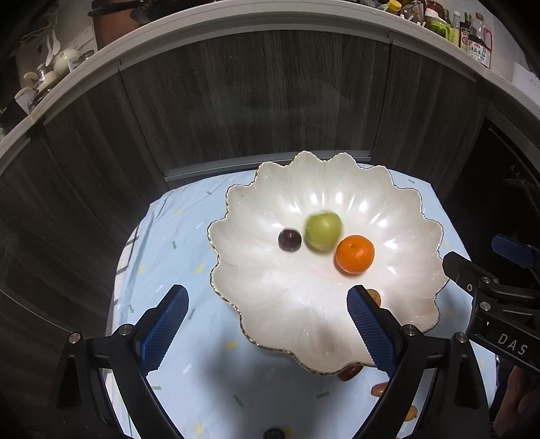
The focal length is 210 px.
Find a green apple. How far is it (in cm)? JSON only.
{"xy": [323, 230], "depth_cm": 23.6}
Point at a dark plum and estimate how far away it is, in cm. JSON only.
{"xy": [290, 239], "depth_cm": 26.2}
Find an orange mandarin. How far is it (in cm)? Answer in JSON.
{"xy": [354, 253], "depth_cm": 22.2}
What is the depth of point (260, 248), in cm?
27.1
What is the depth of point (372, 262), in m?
0.227
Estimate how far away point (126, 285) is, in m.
0.250
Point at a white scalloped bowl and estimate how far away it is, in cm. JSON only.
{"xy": [256, 304], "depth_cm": 21.3}
